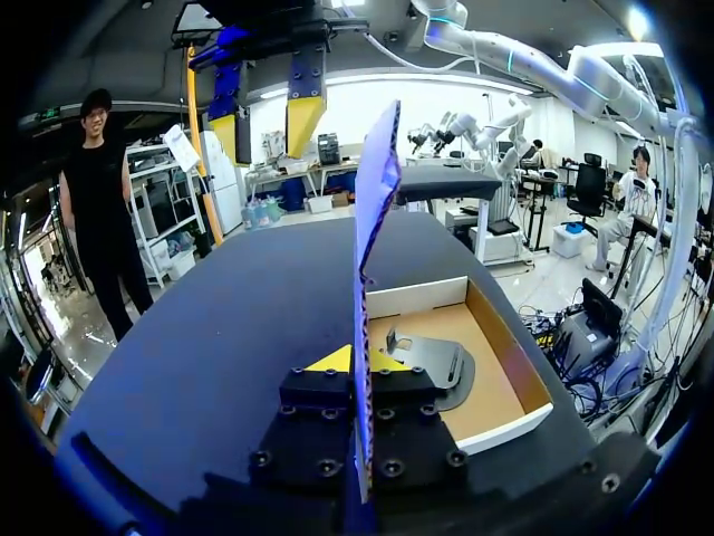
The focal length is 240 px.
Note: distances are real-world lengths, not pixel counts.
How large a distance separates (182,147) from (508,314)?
1190 mm

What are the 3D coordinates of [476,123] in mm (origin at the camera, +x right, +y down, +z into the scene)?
(717, -841, 1119)

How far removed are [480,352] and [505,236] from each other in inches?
67.39

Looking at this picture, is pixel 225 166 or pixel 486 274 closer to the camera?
pixel 486 274

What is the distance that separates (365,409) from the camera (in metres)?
0.062

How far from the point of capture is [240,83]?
0.361 feet

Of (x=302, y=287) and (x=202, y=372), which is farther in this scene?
(x=302, y=287)

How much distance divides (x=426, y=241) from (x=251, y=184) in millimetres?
4639

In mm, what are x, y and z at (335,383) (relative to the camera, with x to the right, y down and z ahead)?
(-8, 44, 76)

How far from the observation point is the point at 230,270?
47.8 centimetres

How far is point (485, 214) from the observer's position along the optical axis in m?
1.366

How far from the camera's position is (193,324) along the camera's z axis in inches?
12.10

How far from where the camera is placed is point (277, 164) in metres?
4.403

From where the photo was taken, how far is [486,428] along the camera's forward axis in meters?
0.134

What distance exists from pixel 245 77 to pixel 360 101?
493.1 centimetres

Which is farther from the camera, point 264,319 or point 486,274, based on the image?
point 486,274

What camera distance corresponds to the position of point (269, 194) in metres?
4.335
